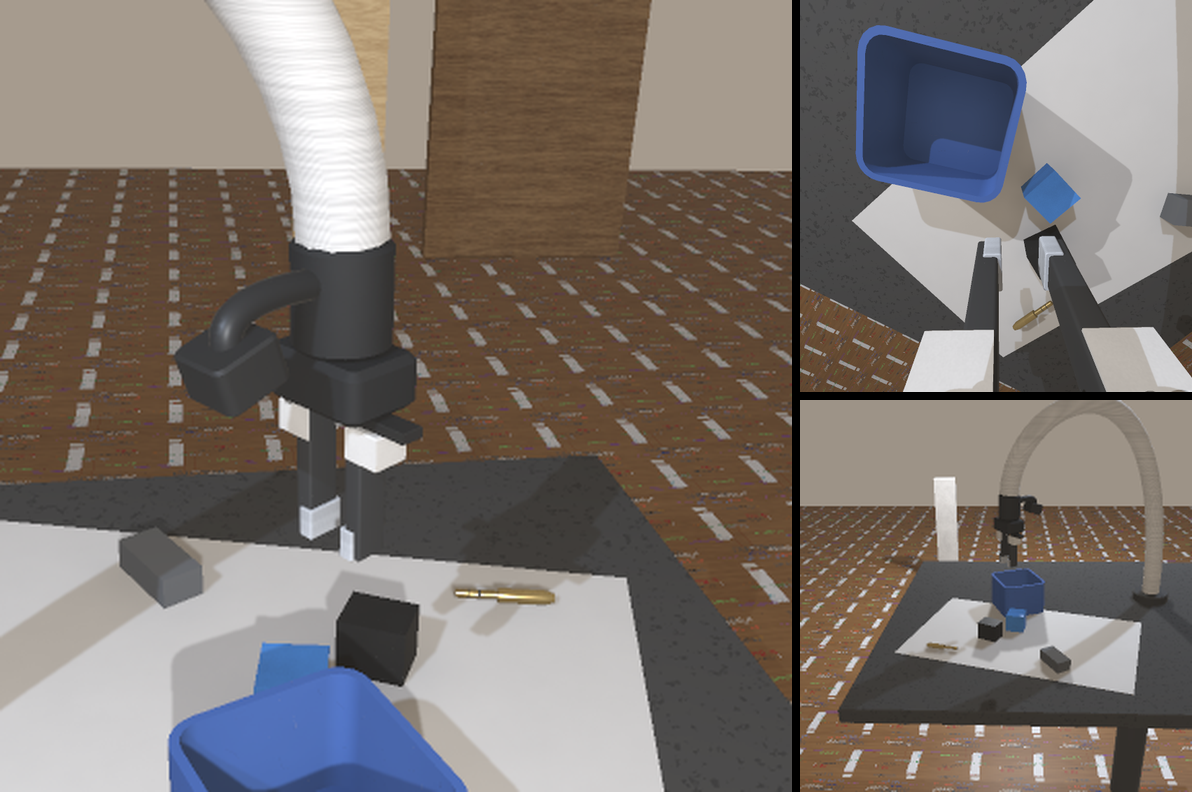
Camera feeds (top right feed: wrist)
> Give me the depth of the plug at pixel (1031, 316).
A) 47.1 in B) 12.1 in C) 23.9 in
B
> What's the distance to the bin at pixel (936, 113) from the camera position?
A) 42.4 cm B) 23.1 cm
B
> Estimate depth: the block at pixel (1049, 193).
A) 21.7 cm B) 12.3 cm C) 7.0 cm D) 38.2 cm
A
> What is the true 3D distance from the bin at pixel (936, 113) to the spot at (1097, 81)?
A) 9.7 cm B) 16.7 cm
B
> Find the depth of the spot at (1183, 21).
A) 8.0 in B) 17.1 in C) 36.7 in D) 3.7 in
A
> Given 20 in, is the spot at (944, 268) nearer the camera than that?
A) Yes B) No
A
